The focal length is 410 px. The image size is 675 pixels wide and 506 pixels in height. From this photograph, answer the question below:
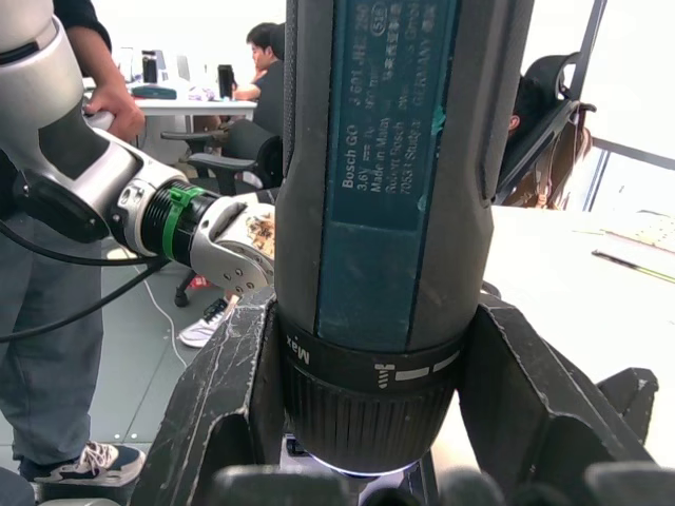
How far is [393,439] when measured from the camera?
77mm

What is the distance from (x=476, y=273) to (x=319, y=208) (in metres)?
0.03

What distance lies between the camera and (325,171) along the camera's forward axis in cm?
6.0

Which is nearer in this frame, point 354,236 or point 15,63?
point 354,236

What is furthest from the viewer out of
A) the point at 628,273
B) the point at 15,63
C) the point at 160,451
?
the point at 628,273

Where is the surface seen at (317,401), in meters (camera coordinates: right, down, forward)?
(-0.004, 0.027, 0.075)

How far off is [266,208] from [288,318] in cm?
21.9

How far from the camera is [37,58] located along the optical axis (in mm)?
220

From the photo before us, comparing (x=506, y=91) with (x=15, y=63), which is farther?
(x=15, y=63)

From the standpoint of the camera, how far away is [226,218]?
0.27 meters

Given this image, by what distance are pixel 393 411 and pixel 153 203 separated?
9.66 inches

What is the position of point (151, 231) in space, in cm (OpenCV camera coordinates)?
(-12.4, -1.2, 27.2)

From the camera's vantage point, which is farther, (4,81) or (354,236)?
(4,81)

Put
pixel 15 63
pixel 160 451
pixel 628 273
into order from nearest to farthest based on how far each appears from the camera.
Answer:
pixel 160 451, pixel 15 63, pixel 628 273

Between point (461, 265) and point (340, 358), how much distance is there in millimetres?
25

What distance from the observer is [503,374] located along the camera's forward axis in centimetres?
6.6

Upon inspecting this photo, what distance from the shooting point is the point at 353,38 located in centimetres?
5.5

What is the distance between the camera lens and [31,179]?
25.3cm

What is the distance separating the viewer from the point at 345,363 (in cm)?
6.8

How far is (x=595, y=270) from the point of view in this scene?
472 mm

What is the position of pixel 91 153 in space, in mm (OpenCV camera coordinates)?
(-162, -63, 267)

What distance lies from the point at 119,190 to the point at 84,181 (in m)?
0.02
